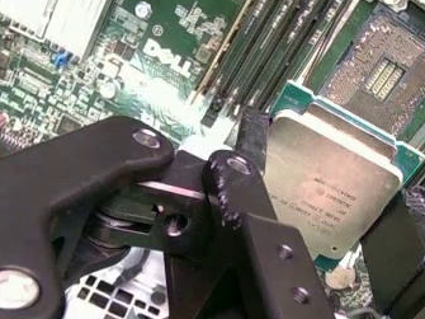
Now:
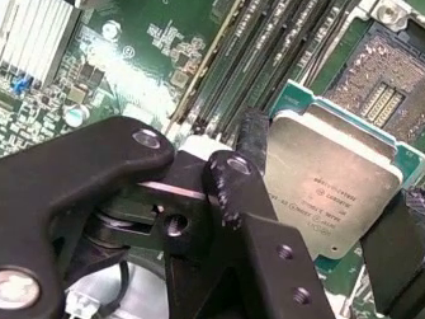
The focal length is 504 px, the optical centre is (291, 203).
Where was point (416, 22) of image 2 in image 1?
[415, 3]
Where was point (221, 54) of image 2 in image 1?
[241, 31]
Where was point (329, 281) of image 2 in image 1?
hidden
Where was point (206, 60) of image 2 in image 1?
[228, 36]
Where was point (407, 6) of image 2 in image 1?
out of view
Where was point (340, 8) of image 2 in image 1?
out of view
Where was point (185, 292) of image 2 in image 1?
on the gripper
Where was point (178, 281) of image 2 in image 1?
on the gripper
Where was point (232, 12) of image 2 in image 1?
out of view
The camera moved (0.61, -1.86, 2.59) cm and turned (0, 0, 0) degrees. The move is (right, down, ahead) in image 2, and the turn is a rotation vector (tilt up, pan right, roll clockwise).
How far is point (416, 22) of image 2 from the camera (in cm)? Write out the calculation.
In image 1: (415, 3)
Lens distortion: small
With the camera's turn undone = (415, 3) rotated by (0, 0, 0) degrees = (415, 3)
Shift in y = 3 - 22 = -19 px
Pixels from centre = 3 - 203 = -200 px
Depth = (focal length × move down - pixels from centre × move ahead) / shift = (504 × (-1.86) - (-200) × 2.59) / (-19) = (-937.44 - (-518)) / (-19) = -419.44 / (-19) = 22.1 cm
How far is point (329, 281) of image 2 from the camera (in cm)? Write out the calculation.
In image 1: hidden, so can't triangulate
Depth by eye ≈ 28.3 cm
